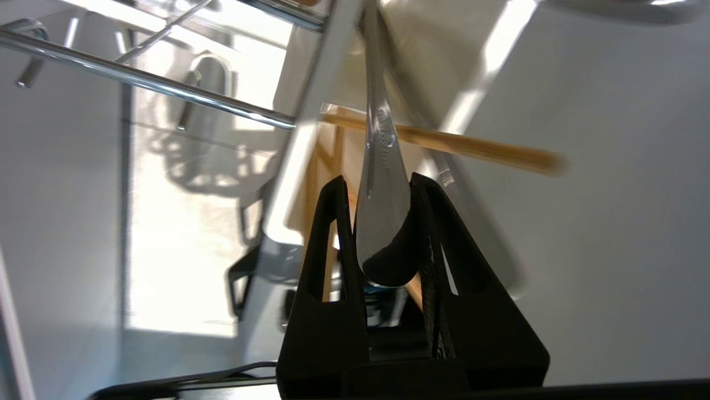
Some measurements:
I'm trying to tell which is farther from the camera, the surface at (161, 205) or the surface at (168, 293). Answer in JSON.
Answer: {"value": "surface at (168, 293)"}
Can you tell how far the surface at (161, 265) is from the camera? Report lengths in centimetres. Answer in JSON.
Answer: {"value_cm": 95.0}
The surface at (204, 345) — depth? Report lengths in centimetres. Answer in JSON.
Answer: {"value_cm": 116.3}
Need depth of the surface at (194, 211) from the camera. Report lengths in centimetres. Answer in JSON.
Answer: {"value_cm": 86.8}
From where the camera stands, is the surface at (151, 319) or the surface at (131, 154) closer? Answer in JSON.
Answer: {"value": "surface at (131, 154)"}
